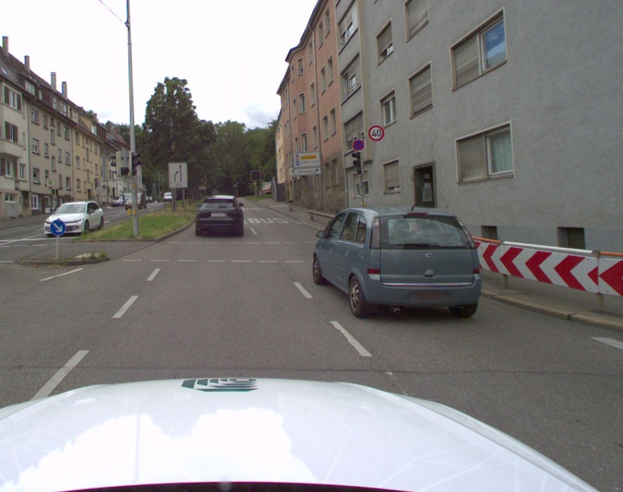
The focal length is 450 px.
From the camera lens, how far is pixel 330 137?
28352 mm

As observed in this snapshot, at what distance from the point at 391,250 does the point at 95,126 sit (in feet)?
223

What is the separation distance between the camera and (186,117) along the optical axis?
31.0 m

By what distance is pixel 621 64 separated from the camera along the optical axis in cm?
889

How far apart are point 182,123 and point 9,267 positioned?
2256 cm

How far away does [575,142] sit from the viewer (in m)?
10.0

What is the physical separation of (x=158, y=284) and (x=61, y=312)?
248cm

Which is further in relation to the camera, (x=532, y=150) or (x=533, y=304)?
(x=532, y=150)

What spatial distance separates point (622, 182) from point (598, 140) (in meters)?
0.92

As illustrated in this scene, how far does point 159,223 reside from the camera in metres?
20.7

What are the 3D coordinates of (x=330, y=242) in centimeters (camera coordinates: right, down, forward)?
(24, -8, 835)

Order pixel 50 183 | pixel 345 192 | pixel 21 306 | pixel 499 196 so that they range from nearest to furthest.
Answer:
pixel 21 306
pixel 499 196
pixel 345 192
pixel 50 183

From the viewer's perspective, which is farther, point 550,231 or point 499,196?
point 499,196

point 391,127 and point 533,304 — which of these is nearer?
point 533,304

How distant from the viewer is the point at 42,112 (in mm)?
41083

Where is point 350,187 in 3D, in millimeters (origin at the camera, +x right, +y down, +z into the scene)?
(1781, -3102, 25029)

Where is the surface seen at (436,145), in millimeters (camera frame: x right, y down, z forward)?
(3742, -3190, 15434)

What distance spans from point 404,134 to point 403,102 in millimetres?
1180

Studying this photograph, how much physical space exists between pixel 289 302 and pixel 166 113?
83.1ft

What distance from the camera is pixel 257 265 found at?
37.5 ft

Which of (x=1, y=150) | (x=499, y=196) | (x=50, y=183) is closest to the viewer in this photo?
(x=499, y=196)

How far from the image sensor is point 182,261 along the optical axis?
11657mm

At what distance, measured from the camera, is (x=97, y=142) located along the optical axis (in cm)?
6149
